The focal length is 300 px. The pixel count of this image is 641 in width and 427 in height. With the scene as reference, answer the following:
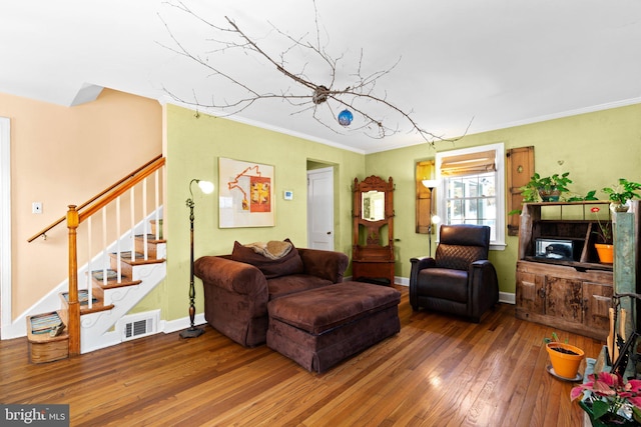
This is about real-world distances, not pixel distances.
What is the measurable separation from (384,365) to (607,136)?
3510mm

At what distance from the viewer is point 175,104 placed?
3121 mm

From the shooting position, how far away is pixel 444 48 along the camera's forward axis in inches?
85.7

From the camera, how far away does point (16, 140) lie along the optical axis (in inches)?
116

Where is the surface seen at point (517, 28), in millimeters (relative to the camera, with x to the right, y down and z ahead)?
(1290, -1214, 1954)

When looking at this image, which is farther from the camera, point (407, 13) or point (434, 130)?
point (434, 130)

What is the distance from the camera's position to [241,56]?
89.2 inches

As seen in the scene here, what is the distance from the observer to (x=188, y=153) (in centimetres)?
322

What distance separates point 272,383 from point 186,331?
1.32 m

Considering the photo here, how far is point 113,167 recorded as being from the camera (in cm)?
362

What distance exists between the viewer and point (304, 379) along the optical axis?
2164 mm

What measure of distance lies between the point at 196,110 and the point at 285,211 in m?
1.68

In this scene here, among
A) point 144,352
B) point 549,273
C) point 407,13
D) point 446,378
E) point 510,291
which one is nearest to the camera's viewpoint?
point 407,13

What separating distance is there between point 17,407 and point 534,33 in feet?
13.4

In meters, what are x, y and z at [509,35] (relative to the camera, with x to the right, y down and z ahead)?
(1.28, -1.21, 2.03)

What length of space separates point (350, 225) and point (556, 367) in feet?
11.3

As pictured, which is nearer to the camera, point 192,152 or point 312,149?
point 192,152

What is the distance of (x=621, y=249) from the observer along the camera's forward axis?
2180 millimetres

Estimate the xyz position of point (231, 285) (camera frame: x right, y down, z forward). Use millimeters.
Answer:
(-765, 622, 2572)

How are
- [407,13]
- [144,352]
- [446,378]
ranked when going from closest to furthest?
[407,13] → [446,378] → [144,352]

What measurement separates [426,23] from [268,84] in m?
1.43

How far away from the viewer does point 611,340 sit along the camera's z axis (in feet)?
6.34

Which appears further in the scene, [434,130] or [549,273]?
[434,130]
